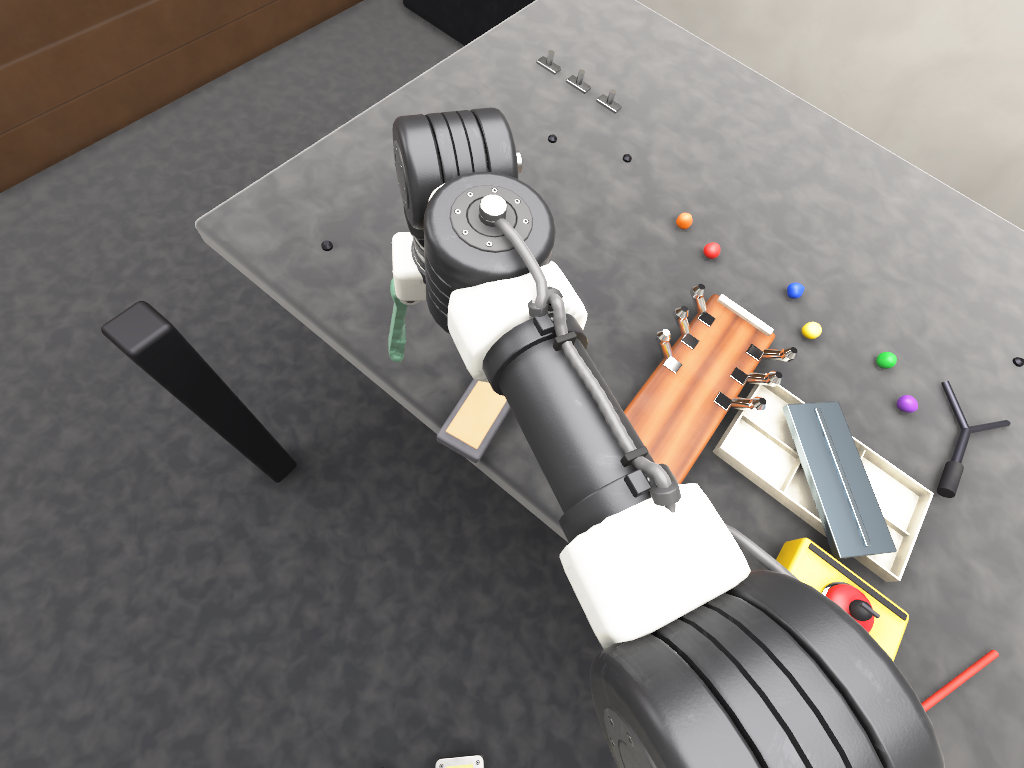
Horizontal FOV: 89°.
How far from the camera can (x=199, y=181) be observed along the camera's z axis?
1719mm

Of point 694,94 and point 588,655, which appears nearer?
point 694,94

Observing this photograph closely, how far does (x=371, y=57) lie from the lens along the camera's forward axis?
2075mm

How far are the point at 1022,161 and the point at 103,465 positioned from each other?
3.143 metres

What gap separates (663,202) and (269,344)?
117.1 centimetres

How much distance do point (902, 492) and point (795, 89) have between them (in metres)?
2.160

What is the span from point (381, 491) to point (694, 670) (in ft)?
4.158

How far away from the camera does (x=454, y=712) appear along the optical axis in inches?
47.18

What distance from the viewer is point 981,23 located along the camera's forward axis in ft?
5.679

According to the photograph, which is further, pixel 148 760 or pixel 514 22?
pixel 148 760

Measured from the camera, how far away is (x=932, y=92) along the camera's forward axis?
1.932 metres

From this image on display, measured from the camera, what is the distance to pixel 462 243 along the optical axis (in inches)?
11.27

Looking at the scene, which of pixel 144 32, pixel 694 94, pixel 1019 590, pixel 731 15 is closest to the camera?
pixel 1019 590

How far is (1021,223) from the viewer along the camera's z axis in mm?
2037

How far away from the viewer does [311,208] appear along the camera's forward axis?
0.774 meters

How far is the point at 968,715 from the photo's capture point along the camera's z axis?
59.9cm

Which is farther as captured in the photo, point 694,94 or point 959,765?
point 694,94

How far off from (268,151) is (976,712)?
2.190 meters

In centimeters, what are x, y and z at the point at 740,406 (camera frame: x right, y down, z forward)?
(30.4, 3.0, 69.1)

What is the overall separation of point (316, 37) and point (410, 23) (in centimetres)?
39.5

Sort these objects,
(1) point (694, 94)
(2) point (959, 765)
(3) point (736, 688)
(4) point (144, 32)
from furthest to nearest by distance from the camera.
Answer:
(4) point (144, 32), (1) point (694, 94), (2) point (959, 765), (3) point (736, 688)

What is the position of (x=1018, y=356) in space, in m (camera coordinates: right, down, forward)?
(0.813, -0.044, 0.834)

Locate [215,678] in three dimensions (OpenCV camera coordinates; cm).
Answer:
(-66.6, 66.1, 116.6)
